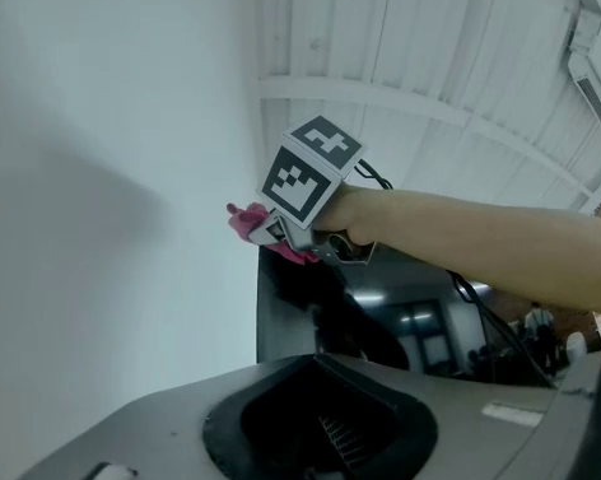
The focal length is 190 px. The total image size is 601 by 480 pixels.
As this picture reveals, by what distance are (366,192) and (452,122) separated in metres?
1.71

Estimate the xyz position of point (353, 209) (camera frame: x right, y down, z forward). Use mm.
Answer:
(53, -31, 186)

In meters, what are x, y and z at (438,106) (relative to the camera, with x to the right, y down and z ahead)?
(0.994, -0.996, 1.062)

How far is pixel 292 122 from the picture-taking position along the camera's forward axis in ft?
4.22

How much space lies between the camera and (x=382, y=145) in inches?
56.44

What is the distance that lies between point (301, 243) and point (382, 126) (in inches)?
60.89

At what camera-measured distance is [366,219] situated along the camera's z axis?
184mm

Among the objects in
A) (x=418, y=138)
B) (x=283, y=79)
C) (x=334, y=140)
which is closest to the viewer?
(x=334, y=140)

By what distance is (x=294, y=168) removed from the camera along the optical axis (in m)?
0.15

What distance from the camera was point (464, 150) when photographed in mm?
1388

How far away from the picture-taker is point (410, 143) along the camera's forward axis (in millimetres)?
1398

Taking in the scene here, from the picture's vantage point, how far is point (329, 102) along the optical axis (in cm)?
118.0

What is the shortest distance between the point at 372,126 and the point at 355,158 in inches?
58.68

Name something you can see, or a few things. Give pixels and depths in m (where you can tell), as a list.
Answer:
- screen [405, 324]
- cloth [252, 223]: 0.262 m

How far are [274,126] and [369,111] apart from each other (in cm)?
70.6

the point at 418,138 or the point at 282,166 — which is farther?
the point at 418,138

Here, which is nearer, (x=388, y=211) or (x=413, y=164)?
(x=388, y=211)

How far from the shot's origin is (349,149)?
6.21 inches
